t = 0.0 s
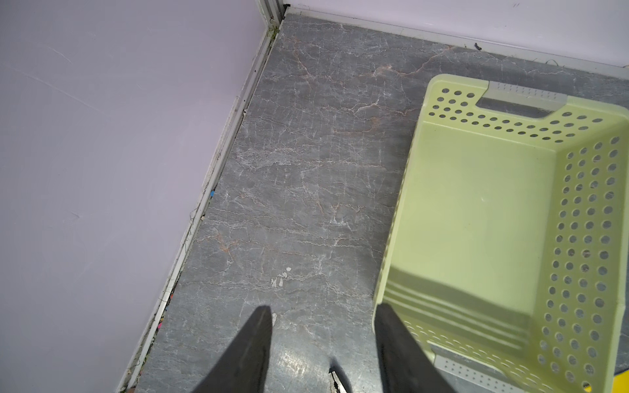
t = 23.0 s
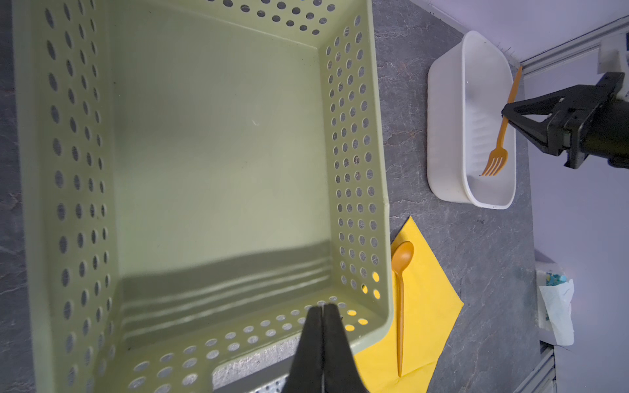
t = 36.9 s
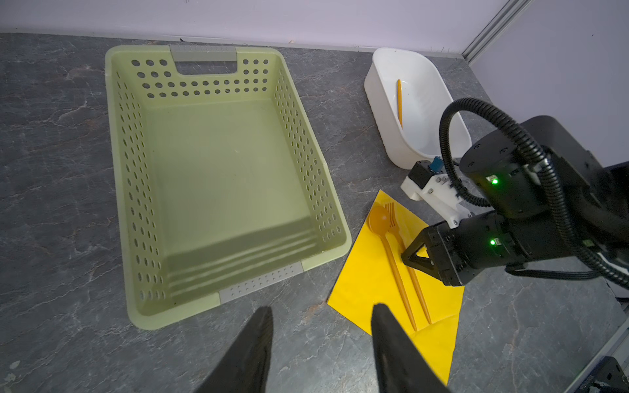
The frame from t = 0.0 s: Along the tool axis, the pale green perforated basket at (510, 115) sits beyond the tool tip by 229 millimetres.
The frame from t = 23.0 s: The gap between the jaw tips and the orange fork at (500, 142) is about 402 millimetres.
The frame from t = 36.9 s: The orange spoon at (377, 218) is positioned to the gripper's right.
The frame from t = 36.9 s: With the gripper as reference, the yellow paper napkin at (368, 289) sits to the right.
